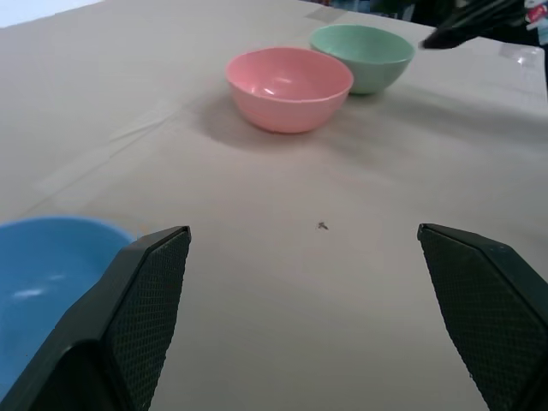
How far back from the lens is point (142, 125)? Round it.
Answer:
Approx. 38 centimetres.
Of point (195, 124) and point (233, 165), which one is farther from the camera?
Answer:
Point (195, 124).
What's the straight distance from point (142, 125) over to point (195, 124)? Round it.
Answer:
Approx. 6 centimetres.
